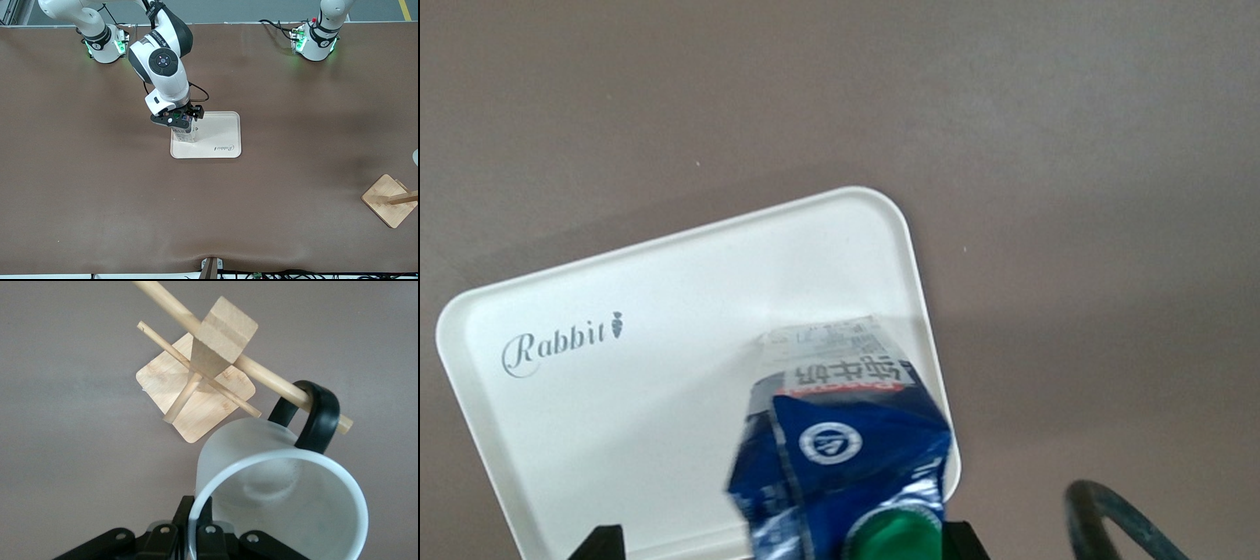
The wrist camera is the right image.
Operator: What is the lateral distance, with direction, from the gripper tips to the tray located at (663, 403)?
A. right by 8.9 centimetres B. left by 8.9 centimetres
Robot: B
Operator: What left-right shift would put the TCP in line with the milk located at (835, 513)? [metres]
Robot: Right by 0.016 metres
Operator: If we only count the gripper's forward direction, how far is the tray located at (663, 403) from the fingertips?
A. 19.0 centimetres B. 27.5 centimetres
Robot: A
